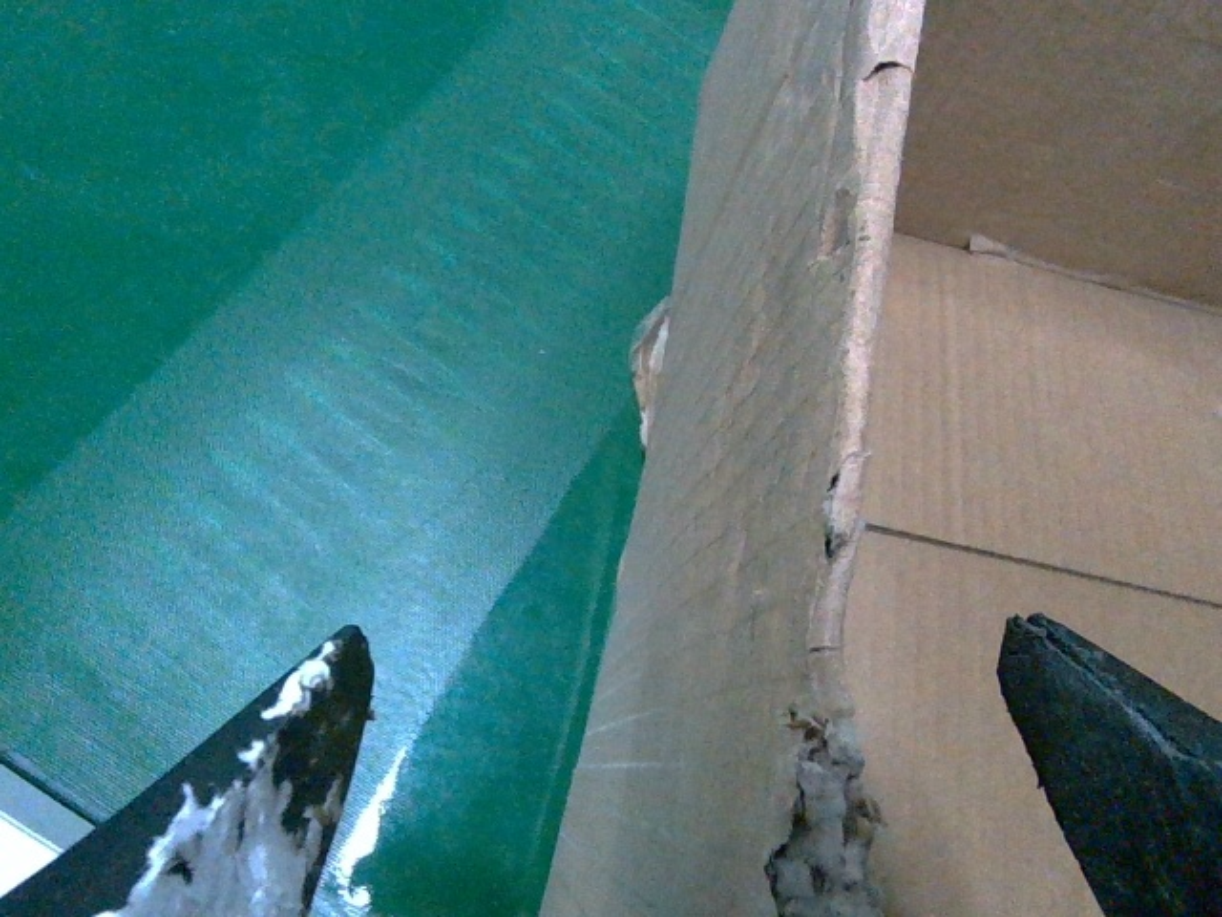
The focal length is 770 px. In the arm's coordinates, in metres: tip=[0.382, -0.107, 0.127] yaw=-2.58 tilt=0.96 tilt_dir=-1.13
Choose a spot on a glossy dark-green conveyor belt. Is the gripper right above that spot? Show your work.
Glossy dark-green conveyor belt: at (337, 256)
Spot straight below the gripper: (694, 649)
Error right in the picture ≈ -0.096 m
Error up in the picture ≈ 0.186 m
Picture right, in the arm's axes = (cos(yaw), sin(yaw)) = (cos(-2.58), sin(-2.58)) = (-0.846, -0.533)
Picture up, in the arm's axes = (-sin(yaw), cos(yaw)) = (0.533, -0.846)
Move = error right × picture right + error up × picture up = -0.096 × (-0.846, -0.533) + 0.186 × (0.533, -0.846) = (0.180, -0.106) m
Goal = tip + move = (0.382, -0.107) + (0.180, -0.106) = (0.562, -0.213) m
Length of the move = √(0.180² + (-0.106)²) = 0.209 m
Lined up (within 0.02 m)? 0.209 ≥ 0.02, so no
